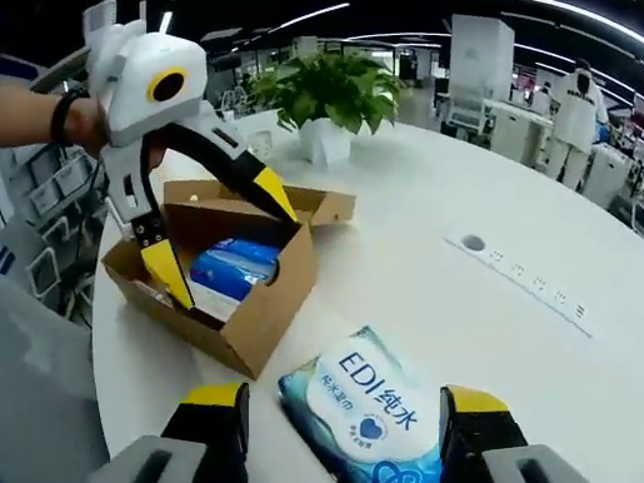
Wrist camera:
* **the spot at pixel (399,433) depth estimate:** 5.1 inches.
* **the open brown cardboard shoe box seen at (258,318) distance from viewpoint:** 9.0 inches.
* **the round white table seen at (530,355) distance from viewpoint:** 8.3 inches.
* **closer to viewer the spot at pixel (568,299) vs the spot at pixel (464,75):** The spot at pixel (568,299).
